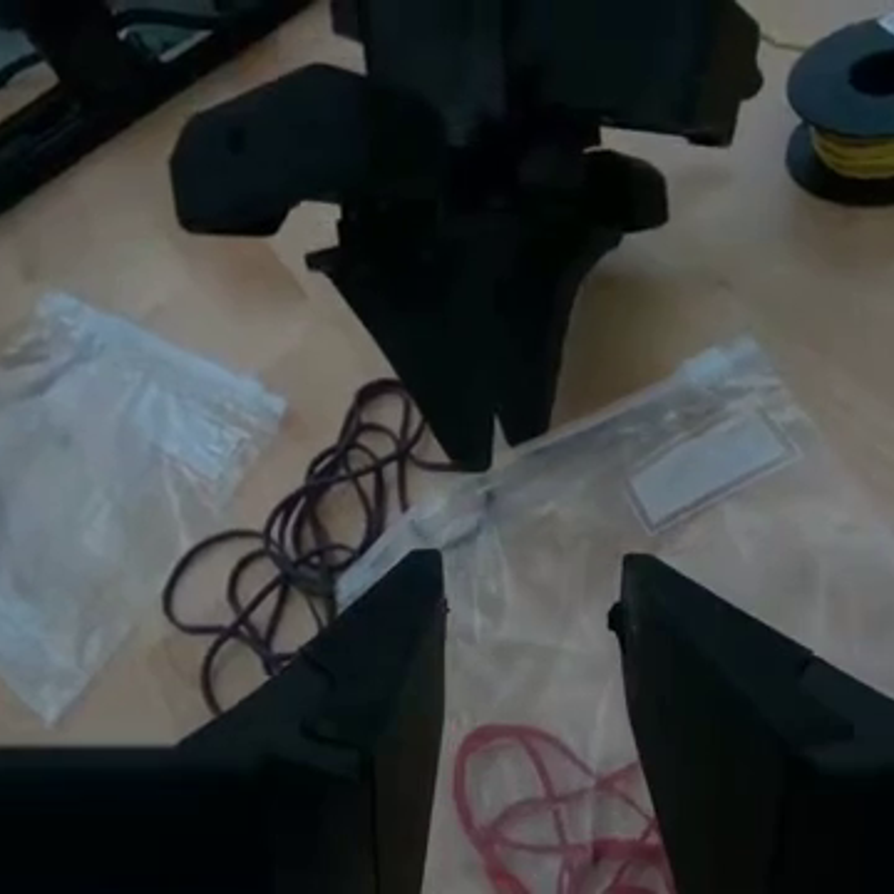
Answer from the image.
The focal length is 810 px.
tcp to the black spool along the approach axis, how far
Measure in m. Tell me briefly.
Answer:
The black spool: 0.230 metres.
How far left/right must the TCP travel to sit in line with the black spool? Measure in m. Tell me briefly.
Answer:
0.147 metres right.
